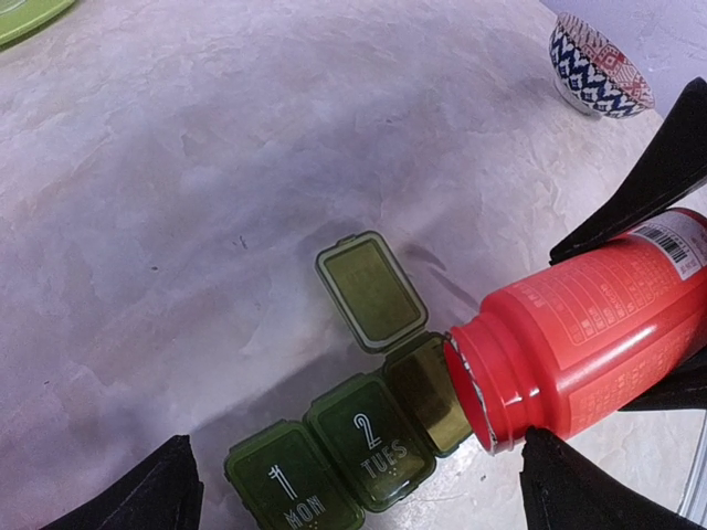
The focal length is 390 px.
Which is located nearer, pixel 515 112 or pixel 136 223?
pixel 136 223

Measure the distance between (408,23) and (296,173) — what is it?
187mm

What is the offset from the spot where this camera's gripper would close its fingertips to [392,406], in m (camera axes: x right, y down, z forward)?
(0.011, -0.006, 0.024)

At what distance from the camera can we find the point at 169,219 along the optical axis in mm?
146

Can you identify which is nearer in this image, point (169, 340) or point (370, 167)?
point (169, 340)

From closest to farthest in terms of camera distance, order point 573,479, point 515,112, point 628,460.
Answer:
point 573,479
point 628,460
point 515,112

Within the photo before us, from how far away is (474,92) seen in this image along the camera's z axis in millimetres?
246

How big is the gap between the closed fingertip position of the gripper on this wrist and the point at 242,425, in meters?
0.050

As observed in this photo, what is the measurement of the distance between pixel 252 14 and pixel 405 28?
117mm

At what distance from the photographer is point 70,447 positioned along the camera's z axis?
0.100 meters

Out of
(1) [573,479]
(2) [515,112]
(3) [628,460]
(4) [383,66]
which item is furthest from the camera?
(2) [515,112]

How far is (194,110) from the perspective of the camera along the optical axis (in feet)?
0.564

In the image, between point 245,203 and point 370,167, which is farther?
point 370,167

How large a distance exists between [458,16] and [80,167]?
331 mm

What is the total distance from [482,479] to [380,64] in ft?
0.781

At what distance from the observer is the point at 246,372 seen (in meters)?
0.132

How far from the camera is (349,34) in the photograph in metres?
0.234

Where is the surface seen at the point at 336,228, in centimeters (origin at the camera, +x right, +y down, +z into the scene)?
(-0.8, -1.6, 16.7)

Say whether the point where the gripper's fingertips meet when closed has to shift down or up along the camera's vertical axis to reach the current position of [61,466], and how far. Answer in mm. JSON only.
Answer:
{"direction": "down", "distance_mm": 19}

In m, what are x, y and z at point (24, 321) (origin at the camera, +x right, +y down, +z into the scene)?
(-0.126, 0.021, 0.111)

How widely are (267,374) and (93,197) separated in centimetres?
10.6

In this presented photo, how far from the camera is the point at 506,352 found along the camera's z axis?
9.4cm

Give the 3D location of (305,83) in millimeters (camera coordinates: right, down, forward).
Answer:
(-27, -102, 201)

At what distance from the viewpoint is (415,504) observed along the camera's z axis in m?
0.128

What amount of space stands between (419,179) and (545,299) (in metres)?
0.113

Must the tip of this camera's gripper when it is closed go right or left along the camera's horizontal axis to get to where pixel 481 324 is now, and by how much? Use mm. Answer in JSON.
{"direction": "right", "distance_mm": 34}

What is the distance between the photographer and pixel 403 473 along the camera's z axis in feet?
0.360
